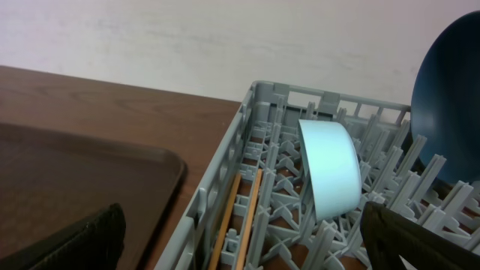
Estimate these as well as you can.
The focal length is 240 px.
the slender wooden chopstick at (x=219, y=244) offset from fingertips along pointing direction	107 millimeters
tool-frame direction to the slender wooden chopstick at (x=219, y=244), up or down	Down
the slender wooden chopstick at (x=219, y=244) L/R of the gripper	Left
